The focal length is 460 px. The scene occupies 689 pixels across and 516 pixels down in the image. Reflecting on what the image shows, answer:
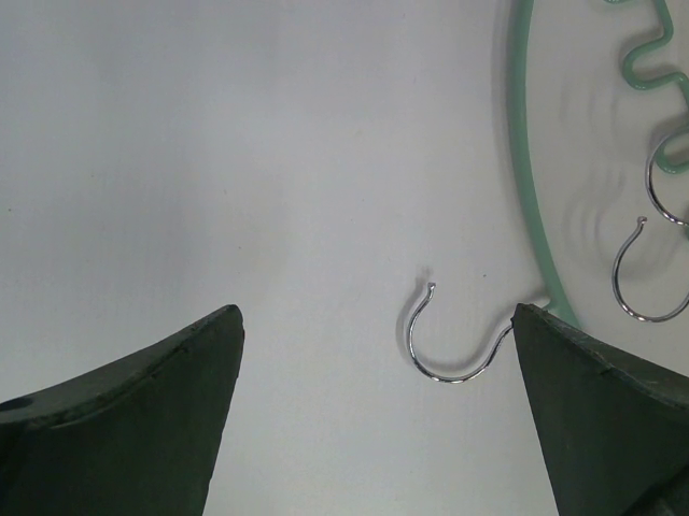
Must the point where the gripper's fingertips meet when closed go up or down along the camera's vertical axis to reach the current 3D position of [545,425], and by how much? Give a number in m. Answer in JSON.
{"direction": "down", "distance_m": 0.026}

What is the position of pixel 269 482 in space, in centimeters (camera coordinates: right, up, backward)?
(-4.0, -12.1, -25.1)

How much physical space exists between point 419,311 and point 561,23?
17.2 centimetres

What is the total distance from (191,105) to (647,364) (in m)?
0.232

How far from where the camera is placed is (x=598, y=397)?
89mm

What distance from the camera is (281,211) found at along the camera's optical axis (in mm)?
245

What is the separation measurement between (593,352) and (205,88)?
0.221 m

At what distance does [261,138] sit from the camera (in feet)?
0.800

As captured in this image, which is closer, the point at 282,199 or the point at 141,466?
the point at 141,466

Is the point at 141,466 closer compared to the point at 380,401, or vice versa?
the point at 141,466

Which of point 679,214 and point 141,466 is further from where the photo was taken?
point 679,214

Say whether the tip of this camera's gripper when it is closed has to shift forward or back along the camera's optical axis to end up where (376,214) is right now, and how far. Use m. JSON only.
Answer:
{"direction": "forward", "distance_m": 0.095}

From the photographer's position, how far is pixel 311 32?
241 mm

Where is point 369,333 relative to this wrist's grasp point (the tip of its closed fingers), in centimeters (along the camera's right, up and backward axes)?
(0.3, -2.2, -9.8)

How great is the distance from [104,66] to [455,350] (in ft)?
0.768

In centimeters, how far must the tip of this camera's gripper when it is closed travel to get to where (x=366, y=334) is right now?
10.0

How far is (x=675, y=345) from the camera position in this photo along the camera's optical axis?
242mm

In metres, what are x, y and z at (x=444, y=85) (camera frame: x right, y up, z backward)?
(0.053, 0.091, -0.240)

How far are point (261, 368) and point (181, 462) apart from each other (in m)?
0.144

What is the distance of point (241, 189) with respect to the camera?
24.5 cm

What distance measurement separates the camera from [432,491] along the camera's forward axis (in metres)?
0.249

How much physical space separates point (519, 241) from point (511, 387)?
3.16 inches

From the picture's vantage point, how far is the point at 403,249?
244 millimetres

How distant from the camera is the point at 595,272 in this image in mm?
242

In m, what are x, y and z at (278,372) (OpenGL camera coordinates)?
(-0.035, -0.061, -0.249)
